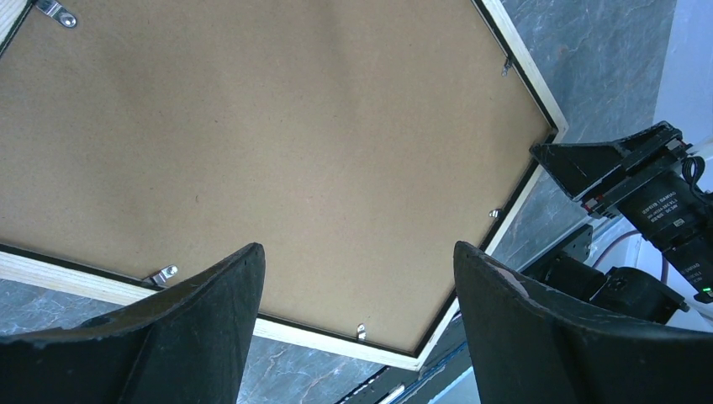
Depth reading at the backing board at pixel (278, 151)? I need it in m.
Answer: Depth: 0.260 m.
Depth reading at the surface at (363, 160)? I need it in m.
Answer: Depth: 0.294 m.
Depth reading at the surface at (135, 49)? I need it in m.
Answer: Depth: 0.199 m.
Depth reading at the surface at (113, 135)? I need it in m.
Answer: Depth: 0.207 m.
